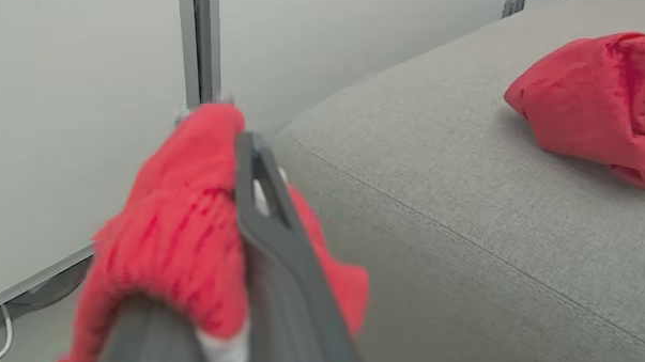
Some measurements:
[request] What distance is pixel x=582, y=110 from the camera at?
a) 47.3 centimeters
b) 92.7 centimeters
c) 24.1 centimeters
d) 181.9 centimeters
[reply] a
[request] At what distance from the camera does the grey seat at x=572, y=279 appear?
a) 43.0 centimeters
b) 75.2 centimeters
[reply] a
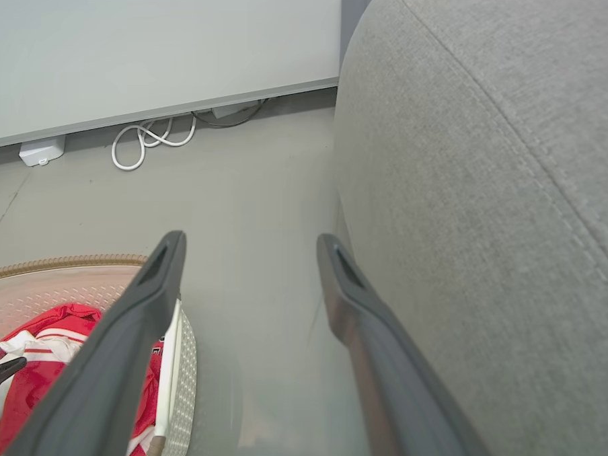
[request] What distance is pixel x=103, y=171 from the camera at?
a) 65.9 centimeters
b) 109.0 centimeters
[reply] a
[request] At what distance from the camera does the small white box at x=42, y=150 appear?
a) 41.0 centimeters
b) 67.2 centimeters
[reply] b
